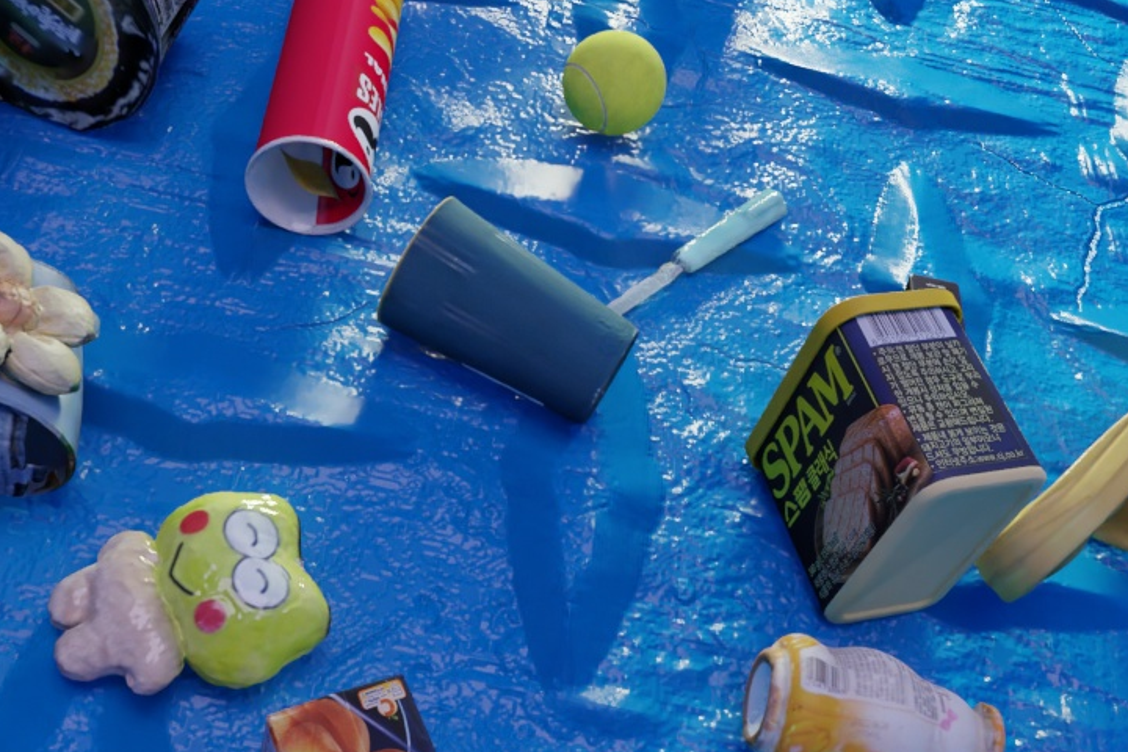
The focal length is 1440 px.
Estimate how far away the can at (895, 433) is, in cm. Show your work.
Opposite edges: (821, 317), (954, 585)
Real size ≈ 14.4 cm
Apparent size = √((954 − 821)² + (585 − 317)²) = 299 px
Depth = focal length × real size ÷ apparent size = 1440 × 14.4 ÷ 299 = 69.4 cm
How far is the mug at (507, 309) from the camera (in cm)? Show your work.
Opposite edges: (405, 249), (615, 376)
Real size ≈ 12.8 cm
Apparent size = √((615 − 405)² + (376 − 249)²) = 245 px
Depth = focal length × real size ÷ apparent size = 1440 × 12.8 ÷ 245 = 75.2 cm
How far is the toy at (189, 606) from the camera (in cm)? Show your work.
Opposite edges: (50, 602), (328, 602)
Real size ≈ 12.0 cm
Apparent size = 328 − 50 = 278 px
Depth = focal length × real size ÷ apparent size = 1440 × 12.0 ÷ 278 = 62.2 cm
